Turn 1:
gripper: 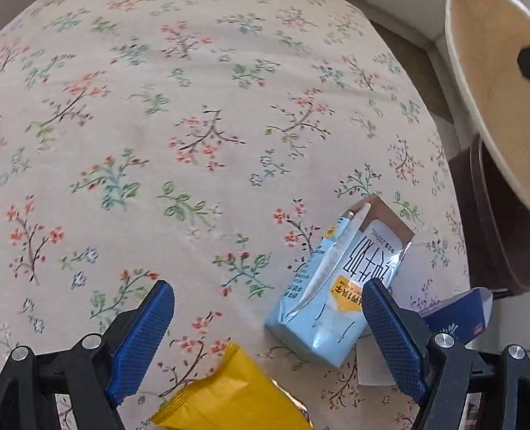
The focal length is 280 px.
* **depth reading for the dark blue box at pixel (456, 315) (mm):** 167
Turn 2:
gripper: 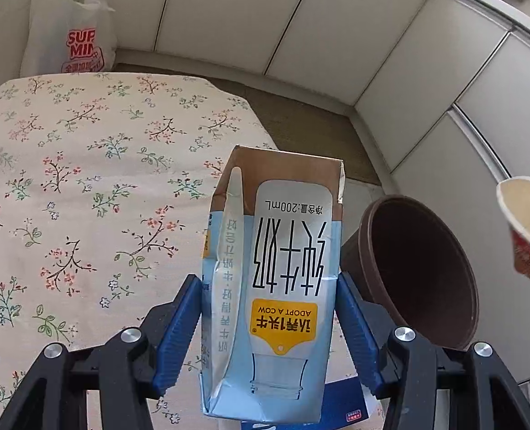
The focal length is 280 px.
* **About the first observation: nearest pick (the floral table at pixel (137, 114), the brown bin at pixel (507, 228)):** floral table
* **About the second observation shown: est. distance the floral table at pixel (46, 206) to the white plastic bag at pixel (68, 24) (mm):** 603
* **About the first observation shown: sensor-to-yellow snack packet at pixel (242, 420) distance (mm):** 139
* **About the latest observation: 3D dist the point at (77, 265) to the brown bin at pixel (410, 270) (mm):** 533
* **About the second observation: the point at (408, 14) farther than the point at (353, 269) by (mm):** 371
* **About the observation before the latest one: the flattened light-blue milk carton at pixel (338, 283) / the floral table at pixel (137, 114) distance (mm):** 190
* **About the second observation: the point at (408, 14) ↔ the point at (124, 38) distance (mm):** 984
